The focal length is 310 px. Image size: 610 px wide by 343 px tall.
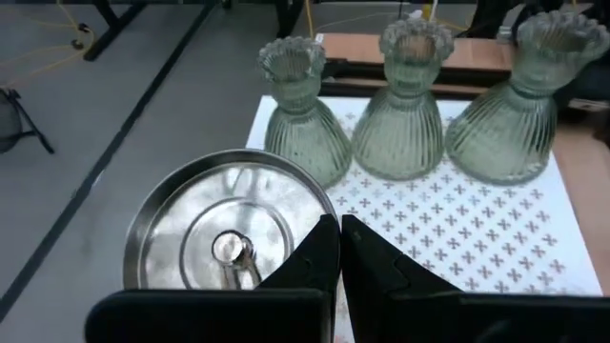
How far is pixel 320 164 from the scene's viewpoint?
8.23 inches

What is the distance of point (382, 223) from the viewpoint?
20.6cm

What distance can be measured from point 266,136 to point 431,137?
0.367 ft

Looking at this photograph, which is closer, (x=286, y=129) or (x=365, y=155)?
(x=286, y=129)

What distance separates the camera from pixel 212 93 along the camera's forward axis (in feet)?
6.10

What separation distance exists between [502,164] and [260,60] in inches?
6.66

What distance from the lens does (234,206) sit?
0.13 metres

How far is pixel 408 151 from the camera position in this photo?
0.21 metres

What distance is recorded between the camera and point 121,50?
224.5 centimetres

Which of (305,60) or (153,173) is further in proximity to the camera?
(153,173)

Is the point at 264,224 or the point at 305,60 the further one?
the point at 305,60

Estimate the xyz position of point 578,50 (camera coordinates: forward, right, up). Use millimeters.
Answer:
(156, 138, 63)

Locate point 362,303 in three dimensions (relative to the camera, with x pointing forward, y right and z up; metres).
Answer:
(0.074, 0.013, -0.031)

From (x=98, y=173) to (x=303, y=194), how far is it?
1.81 meters

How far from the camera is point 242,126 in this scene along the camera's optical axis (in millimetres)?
1674

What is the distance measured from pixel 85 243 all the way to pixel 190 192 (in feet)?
5.12

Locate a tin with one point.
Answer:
(224, 237)

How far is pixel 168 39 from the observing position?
2263 mm
